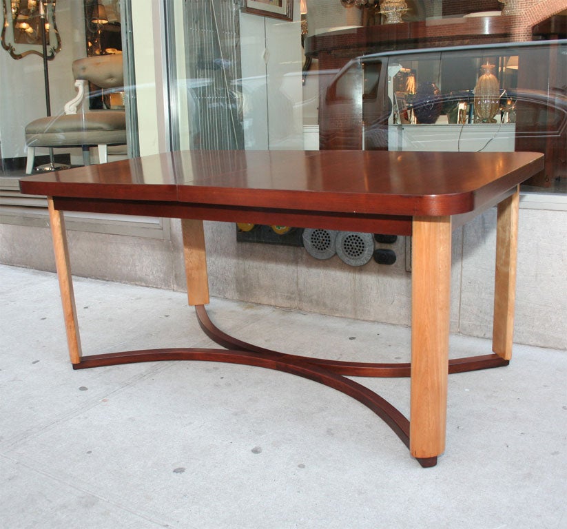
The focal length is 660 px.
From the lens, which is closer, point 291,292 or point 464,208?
point 464,208

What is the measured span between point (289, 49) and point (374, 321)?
118cm

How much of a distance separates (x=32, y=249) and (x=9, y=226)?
23cm

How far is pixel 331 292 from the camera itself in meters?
2.81

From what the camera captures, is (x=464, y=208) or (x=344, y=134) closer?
(x=464, y=208)

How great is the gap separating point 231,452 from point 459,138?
1.45m

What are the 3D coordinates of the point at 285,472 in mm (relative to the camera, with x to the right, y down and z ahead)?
(5, 512, 1620)

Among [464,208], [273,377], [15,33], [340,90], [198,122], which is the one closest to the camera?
[464,208]

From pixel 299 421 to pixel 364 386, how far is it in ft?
0.82

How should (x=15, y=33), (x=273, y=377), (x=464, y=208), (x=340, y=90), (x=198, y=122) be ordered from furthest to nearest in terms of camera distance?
1. (x=15, y=33)
2. (x=198, y=122)
3. (x=340, y=90)
4. (x=273, y=377)
5. (x=464, y=208)

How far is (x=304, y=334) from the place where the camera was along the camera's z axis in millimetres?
2615

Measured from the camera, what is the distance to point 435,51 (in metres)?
2.41

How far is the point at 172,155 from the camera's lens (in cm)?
261

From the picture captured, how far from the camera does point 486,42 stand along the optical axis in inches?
91.9

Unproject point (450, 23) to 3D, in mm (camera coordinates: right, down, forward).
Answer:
(602, -865, 2363)

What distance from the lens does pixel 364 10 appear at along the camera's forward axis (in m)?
2.51

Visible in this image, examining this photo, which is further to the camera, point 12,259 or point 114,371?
point 12,259

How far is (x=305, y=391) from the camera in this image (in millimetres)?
2078

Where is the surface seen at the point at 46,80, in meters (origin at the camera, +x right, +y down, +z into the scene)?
(-1.37, -1.06, 3.80)

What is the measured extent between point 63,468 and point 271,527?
0.60m

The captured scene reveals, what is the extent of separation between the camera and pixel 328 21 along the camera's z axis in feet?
8.50

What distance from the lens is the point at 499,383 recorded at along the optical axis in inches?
82.3

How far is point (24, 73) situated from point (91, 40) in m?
0.71
